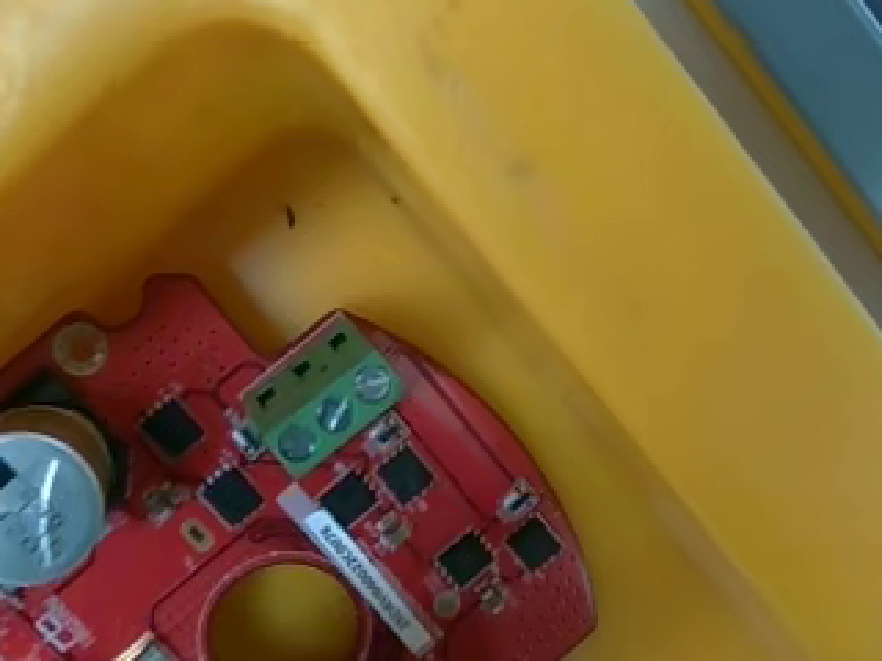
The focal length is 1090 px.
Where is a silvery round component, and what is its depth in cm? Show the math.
Location: (26, 497)
Edge pixels: (24, 408), (24, 585)
Size in pixels = 585 - 408 = 177 px
Actual size ~ 1.9 cm
Depth = focal length * actual size / size in pixels = 1090 * 1.9 / 177 = 11.7 cm
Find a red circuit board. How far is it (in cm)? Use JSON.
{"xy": [163, 557], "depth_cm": 13.0}
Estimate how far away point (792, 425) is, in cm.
7.1
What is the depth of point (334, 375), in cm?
12.6
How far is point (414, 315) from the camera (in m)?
0.135
